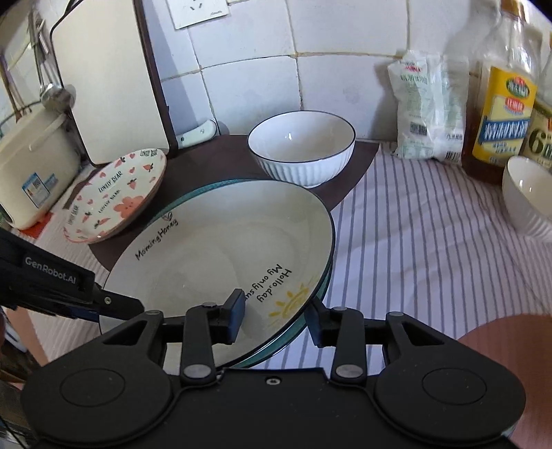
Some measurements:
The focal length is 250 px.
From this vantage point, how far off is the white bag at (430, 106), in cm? About 23.8 cm from the camera.
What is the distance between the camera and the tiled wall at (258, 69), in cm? It's roughly 30.6 cm from the lens.
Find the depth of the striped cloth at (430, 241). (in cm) The camera is 22.1 cm from the striped cloth at (430, 241).
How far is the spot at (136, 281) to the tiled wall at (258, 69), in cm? Roughly 31.1 cm.
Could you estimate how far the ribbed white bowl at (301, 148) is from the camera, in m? 0.304 m, roughly.
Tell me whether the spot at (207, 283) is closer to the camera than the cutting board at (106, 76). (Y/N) Y.
